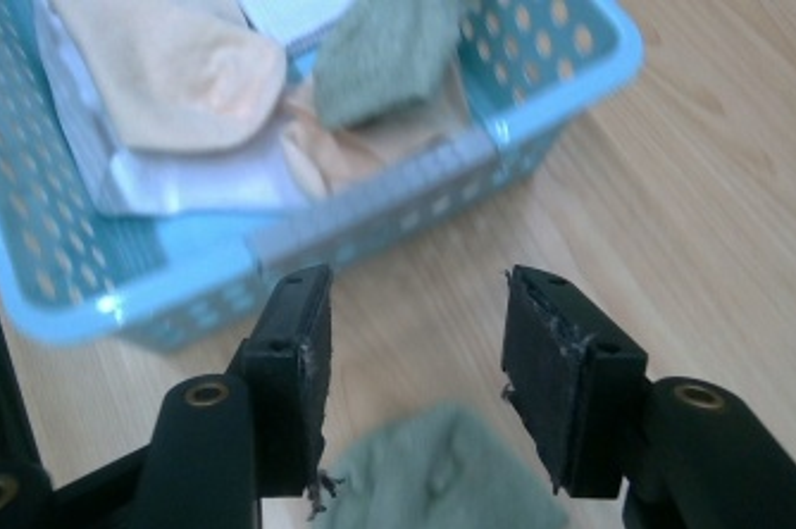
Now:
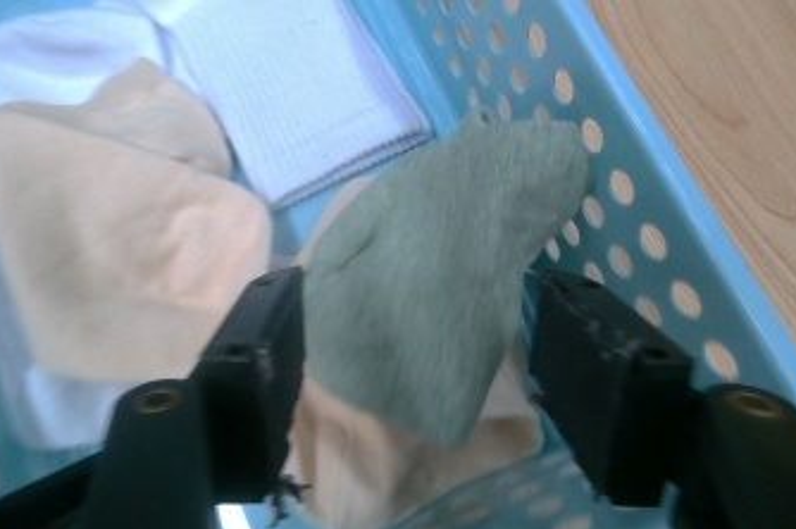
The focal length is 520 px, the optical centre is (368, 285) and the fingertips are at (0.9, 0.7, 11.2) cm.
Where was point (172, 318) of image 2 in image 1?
[215, 125]
